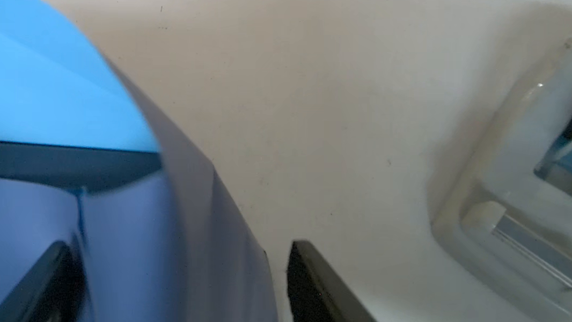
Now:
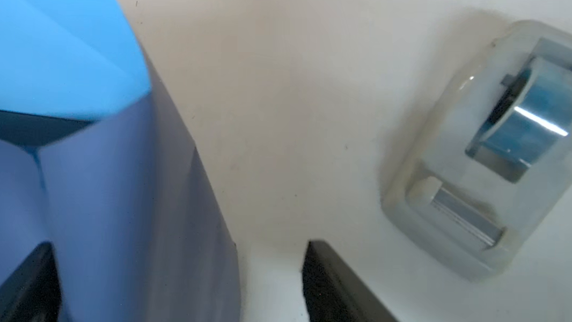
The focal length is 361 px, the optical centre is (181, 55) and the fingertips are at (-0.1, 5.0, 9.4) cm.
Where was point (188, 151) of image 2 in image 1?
[207, 178]
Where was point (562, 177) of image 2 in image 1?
out of view
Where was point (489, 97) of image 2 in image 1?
[564, 108]
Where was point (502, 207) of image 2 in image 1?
out of view
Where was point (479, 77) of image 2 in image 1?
[551, 84]
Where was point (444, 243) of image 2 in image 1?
[509, 279]
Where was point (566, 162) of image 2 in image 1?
out of view
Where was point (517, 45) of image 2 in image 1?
out of view
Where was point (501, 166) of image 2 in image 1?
out of view
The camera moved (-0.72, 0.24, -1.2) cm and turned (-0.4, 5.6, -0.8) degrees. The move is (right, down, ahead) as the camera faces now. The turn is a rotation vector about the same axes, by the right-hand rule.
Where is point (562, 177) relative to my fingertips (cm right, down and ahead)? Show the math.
Same point in image 1: out of view, so can't triangulate
Depth by eye ≈ 15.9 cm
Right of the camera ≈ 16.9 cm
Down from the camera ≈ 5.1 cm
Offset = (right, down, depth) − fingertips = (16.9, 5.1, 15.9) − (-0.1, 5.0, 9.4) = (17.0, 0.1, 6.5) cm
Between the fingers? no
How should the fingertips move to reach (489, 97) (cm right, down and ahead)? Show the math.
Same point in image 1: (564, 108)
Lens distortion: small
With the camera's turn undone = (564, 108) rotated by (0.4, -5.6, 0.8) degrees = (495, 105)
Parallax in y = 105 − 97 = 8 px, too small to triangulate
Depth by eye ≈ 17.6 cm
Right of the camera = (x − centre x) × depth ÷ focal length = (489 − 181) × 17.6 ÷ 361 = 15.0 cm
Down from the camera = (y − centre y) × depth ÷ focal length = (97 − 55) × 17.6 ÷ 361 = 2.0 cm
Offset = (right, down, depth) − fingertips = (15.0, 2.0, 17.6) − (-0.1, 5.0, 9.4) = (15.1, -3.0, 8.2) cm
Between the fingers? no
